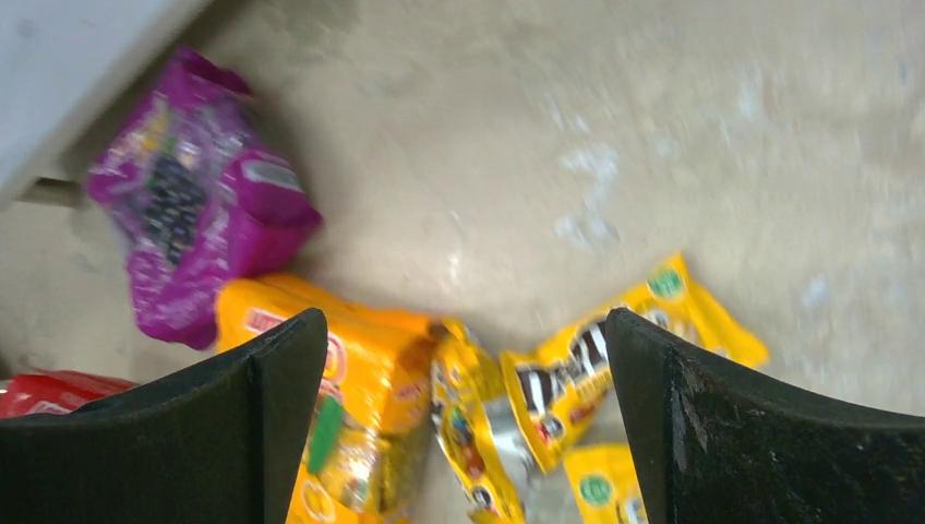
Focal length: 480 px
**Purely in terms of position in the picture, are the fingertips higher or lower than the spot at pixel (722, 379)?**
Higher

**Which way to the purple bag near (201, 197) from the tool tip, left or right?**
left

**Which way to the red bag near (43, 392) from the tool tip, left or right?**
left

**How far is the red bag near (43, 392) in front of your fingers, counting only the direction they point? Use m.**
0.06

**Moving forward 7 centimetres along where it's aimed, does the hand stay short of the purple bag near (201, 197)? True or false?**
True

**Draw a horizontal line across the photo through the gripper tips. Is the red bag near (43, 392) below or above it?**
Below

